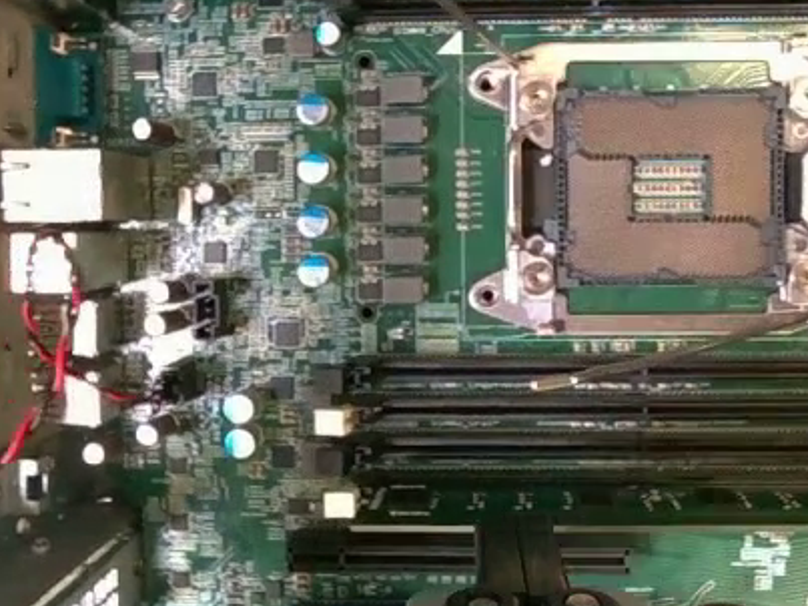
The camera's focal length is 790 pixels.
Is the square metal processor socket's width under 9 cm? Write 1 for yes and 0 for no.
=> 1
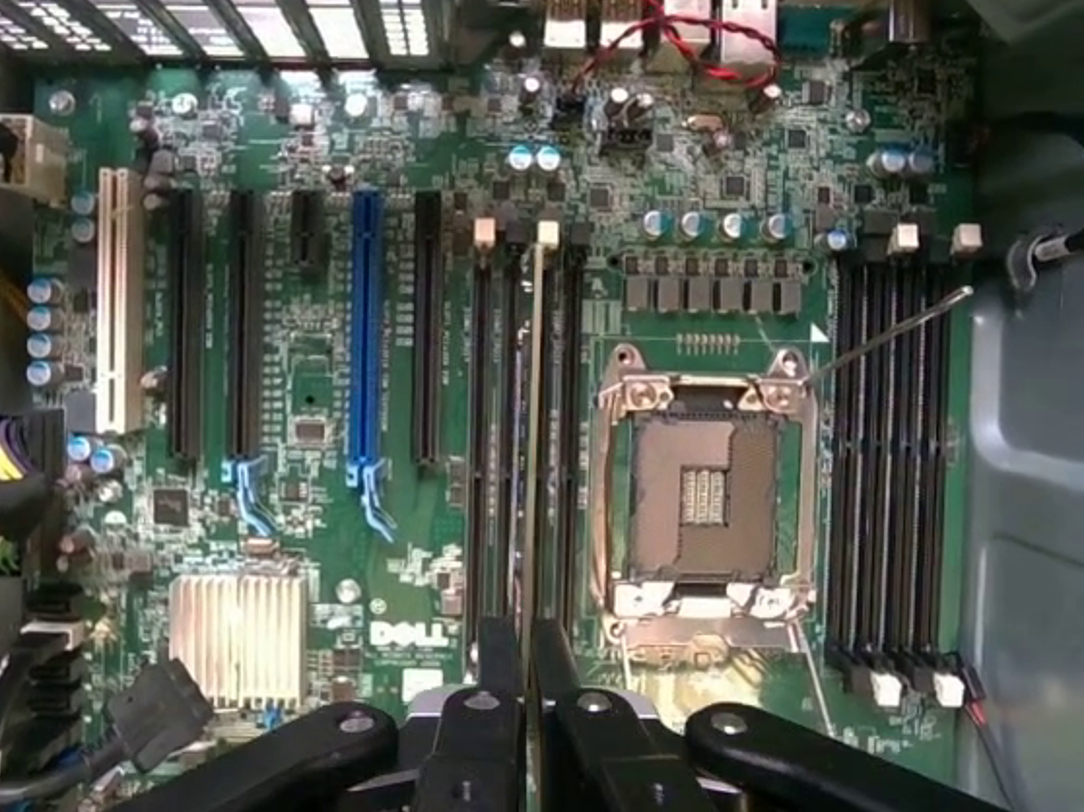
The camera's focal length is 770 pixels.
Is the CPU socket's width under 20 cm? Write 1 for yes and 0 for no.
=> 1
